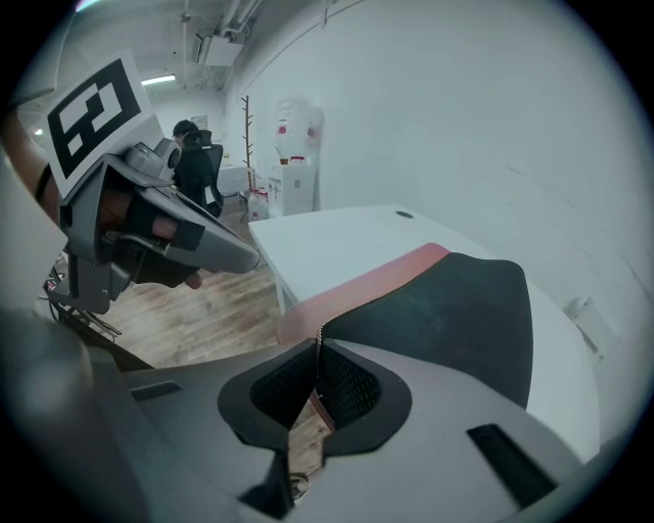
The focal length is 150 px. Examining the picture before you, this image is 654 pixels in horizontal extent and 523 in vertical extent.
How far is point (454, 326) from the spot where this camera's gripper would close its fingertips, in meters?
0.152

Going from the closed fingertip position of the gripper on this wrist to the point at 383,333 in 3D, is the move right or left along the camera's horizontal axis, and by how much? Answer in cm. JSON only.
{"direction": "right", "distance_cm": 6.3}

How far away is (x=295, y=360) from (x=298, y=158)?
48.07 inches

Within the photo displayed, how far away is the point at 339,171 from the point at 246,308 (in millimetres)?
1136

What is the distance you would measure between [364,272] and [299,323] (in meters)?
0.125

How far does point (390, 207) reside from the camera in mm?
569

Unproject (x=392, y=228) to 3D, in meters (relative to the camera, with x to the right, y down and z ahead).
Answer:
(0.182, -0.093, 0.396)

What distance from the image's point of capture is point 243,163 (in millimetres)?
2058

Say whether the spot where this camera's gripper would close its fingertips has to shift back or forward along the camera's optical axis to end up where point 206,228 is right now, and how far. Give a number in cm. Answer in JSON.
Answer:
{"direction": "back", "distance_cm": 1.8}

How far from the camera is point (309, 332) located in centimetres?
14.5

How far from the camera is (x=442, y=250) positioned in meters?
0.316

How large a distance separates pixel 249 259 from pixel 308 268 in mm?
108

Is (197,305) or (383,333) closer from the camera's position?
(383,333)

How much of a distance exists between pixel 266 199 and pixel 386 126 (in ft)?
4.450

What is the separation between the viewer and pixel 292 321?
5.98 inches

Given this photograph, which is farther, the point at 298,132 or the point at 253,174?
the point at 253,174

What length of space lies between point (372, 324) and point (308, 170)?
1.168 meters

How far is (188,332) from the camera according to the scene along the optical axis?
2.565 ft

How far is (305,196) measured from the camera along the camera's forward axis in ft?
3.730

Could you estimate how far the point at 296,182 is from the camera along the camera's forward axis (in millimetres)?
1039

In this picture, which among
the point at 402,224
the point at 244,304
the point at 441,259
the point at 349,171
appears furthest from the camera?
the point at 244,304

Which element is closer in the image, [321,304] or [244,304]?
[321,304]

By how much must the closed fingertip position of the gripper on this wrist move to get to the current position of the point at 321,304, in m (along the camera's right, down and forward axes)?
(0.002, -0.005, 0.066)

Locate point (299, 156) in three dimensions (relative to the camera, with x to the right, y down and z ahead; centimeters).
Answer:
(-18.6, -76.2, 98.3)

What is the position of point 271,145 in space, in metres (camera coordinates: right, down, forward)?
(-0.408, -0.877, 0.965)

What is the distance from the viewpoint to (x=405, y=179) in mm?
649

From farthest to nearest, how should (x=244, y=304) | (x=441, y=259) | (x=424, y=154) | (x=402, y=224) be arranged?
(x=244, y=304) → (x=424, y=154) → (x=402, y=224) → (x=441, y=259)
